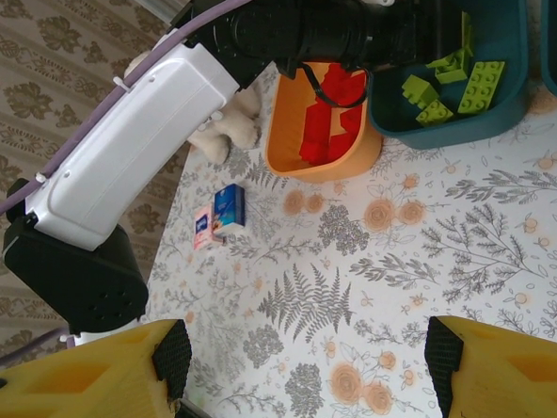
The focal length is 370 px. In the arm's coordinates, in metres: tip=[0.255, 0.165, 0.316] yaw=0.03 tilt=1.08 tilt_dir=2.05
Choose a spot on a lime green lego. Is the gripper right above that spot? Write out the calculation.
Lime green lego: pixel (485, 76)
Where the gripper would land: (540, 365)
Offset right in the image ≈ 0.031 m, after correcting for the viewing angle (in raw pixels, the point is left of the landing spot)
Offset up in the image ≈ 0.283 m
Image right, in the arm's axes = (cos(yaw), sin(yaw)) = (cos(0.03), sin(0.03)) = (1.000, 0.030)
Image up, in the arm's axes = (-sin(yaw), cos(yaw)) = (-0.030, 1.000)
Move = offset right · image right + offset up · image up = 0.031 · (1.000, 0.030) + 0.283 · (-0.030, 1.000) = (0.023, 0.284) m
Target = tip + move = (0.255, 0.165) + (0.023, 0.284) = (0.278, 0.449) m
Length of the move = √(0.023² + 0.284²) = 0.285 m
Lined up (within 0.02 m)? 0.285 ≥ 0.02, so no
